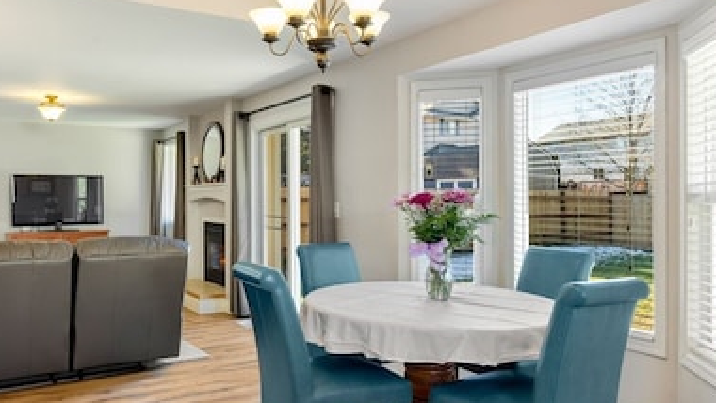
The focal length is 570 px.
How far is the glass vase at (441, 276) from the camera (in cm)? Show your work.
Edge pixels: (439, 245), (439, 301)
Actual span ≈ 26.8 cm
Span in pixels = 301 - 245 = 56 px
Depth = focal length · actual span / span in pixels = 570 · 26.8 / 56 = 272.8 cm
